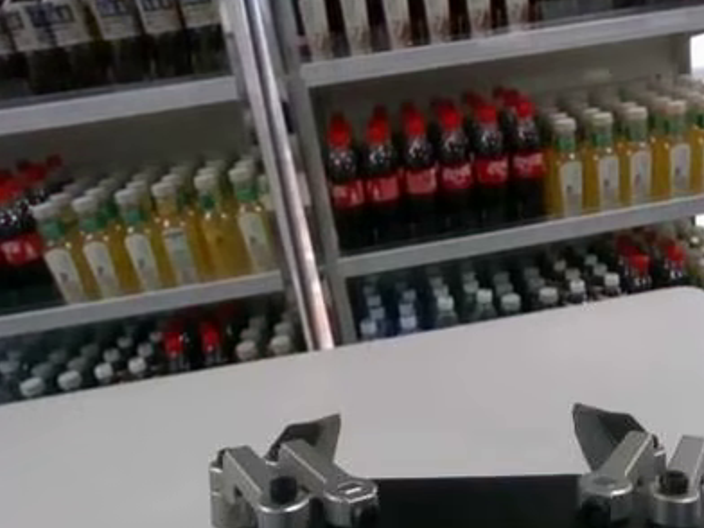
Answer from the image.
Prompt: So how far away from us is the point at x=308, y=6 in this picture (inches)?
Response: ~42.6 inches

Prompt: Is the point at x=686, y=87 more distant from the camera than 20 inches? Write 1 for yes and 0 for no.
Response: 1

Prompt: Does the point at x=160, y=200 lie beyond 99 inches of the camera? Write 1 for yes and 0 for no.
Response: 0

Prompt: The point at x=29, y=164 is less than 40 inches from camera, true? Write 1 for yes and 0 for no.
Response: 0

Prompt: The point at x=281, y=216 or the point at x=151, y=361: which one is nearer the camera?
Response: The point at x=281, y=216

